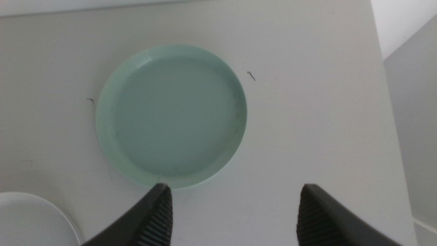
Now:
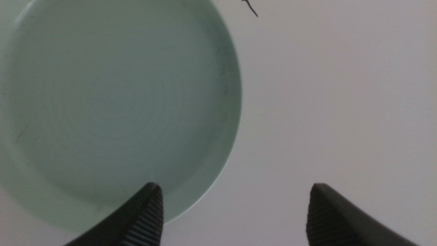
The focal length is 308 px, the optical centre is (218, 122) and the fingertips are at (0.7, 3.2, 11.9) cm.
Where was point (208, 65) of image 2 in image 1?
[228, 102]
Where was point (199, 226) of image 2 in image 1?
[217, 191]
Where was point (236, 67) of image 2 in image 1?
[244, 103]
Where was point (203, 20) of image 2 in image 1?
[227, 80]
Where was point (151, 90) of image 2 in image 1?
[195, 114]
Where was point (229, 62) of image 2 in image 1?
[240, 101]
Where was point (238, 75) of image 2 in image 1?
[245, 108]
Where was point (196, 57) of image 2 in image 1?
[222, 98]
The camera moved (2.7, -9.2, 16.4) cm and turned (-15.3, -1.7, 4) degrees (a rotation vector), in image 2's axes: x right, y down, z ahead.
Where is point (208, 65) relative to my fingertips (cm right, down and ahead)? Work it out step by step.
In image 1: (228, 102)
Lens distortion: small
Corrected for the turn = (228, 102) rotated by (15.3, 1.7, -4) degrees = (234, 15)
Parallax in y = 15 - 65 = -50 px
Pixels from centre = 15 - 122 = -107 px
Depth = (focal length × move down - pixels from centre × move ahead) / parallax = (308 × (-9.2) - (-107) × 16.4) / (-50) = (-2833.6 - (-1754.8)) / (-50) = -1078.8 / (-50) = 21.6 cm
Right of the camera = (x - centre x) × depth / focal length = (208 - 218) × 21.6 / 308 = -0.7 cm
Down from the camera = (y - centre y) × depth / focal length = (65 - 122) × 21.6 / 308 = -4.0 cm
From the fingertips = (right, down, depth) - fingertips = (-0.7, -4.0, 21.6) - (0.7, 3.2, 11.9) = (-1.4, -7.2, 9.7) cm
Would the fingertips close on that exact spot? no
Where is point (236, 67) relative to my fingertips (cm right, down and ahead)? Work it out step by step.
In image 1: (244, 103)
Lens distortion: small
Corrected for the turn = (244, 103) rotated by (15.3, 1.7, -4) degrees = (251, 15)
Parallax in y = 15 - 67 = -52 px
Pixels from centre = 15 - 122 = -107 px
Depth = (focal length × move down - pixels from centre × move ahead) / parallax = (308 × (-9.2) - (-107) × 16.4) / (-52) = (-2833.6 - (-1754.8)) / (-52) = -1078.8 / (-52) = 20.7 cm
Right of the camera = (x - centre x) × depth / focal length = (236 - 218) × 20.7 / 308 = 1.2 cm
Down from the camera = (y - centre y) × depth / focal length = (67 - 122) × 20.7 / 308 = -3.7 cm
From the fingertips = (right, down, depth) - fingertips = (1.2, -3.7, 20.7) - (0.7, 3.2, 11.9) = (0.5, -6.9, 8.8) cm
Would the fingertips close on that exact spot? no
